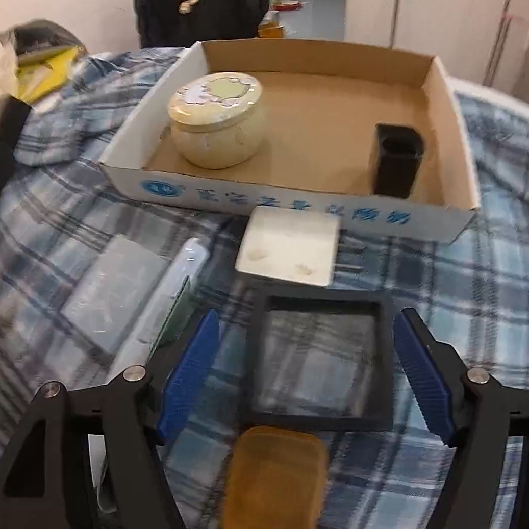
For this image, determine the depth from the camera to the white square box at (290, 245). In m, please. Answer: 0.163 meters
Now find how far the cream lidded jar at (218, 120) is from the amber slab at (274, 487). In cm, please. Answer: 20.6 centimeters
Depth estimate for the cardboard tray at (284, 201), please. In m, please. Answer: 0.173 meters
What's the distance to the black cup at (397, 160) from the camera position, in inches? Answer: 7.0 inches
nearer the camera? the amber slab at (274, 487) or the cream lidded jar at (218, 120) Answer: the amber slab
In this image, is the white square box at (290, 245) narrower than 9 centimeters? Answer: yes
